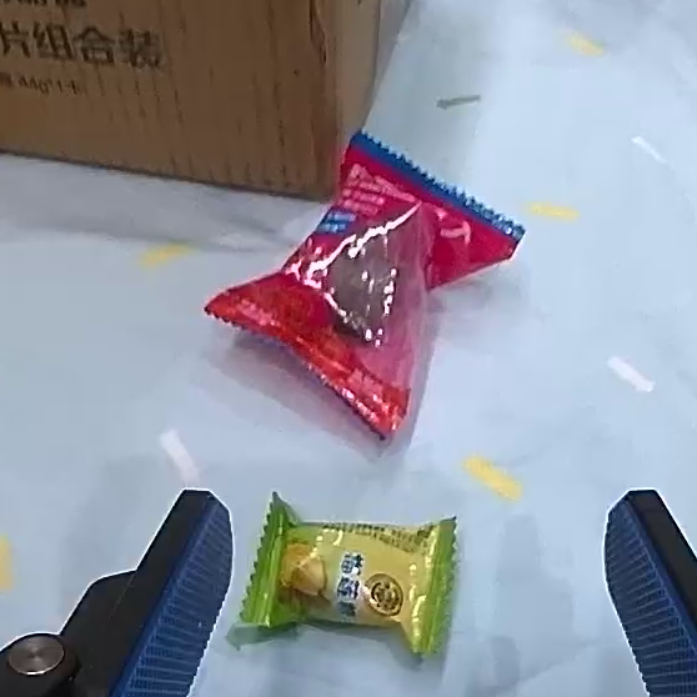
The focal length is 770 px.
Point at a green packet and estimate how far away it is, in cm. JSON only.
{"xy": [314, 572], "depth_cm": 15.4}
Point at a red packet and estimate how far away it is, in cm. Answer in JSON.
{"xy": [347, 301], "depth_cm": 18.6}
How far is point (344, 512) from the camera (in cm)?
17.7
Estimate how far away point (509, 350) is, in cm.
20.7
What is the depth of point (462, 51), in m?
0.291
